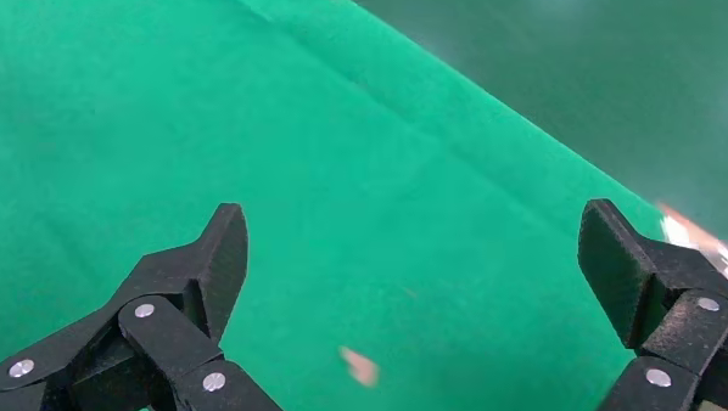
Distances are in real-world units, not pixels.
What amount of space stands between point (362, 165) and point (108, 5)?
0.423 m

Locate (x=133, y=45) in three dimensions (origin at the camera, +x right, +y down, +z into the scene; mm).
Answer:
(-280, -195, 645)

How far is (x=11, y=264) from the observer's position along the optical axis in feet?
1.836

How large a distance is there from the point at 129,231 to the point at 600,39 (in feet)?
1.693

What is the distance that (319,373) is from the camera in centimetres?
46.2

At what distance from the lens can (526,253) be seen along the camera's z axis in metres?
0.461

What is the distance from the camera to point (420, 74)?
1.803 feet

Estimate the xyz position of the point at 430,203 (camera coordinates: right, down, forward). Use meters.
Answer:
(0.063, -0.002, 0.497)

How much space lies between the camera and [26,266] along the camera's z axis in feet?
1.820

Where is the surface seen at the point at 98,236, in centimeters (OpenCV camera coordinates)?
(-27.2, 3.2, 55.3)

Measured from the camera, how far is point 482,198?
487 mm

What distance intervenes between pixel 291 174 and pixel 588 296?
298mm

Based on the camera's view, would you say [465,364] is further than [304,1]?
No

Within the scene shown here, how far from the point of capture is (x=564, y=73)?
515mm

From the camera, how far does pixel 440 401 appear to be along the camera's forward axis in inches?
17.06

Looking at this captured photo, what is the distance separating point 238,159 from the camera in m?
0.555

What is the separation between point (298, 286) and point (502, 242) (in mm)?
188

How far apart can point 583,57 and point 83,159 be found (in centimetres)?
54.3

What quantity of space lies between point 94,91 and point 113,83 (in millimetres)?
25

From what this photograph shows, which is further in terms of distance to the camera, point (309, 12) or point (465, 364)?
point (309, 12)

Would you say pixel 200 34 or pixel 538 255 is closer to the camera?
pixel 538 255
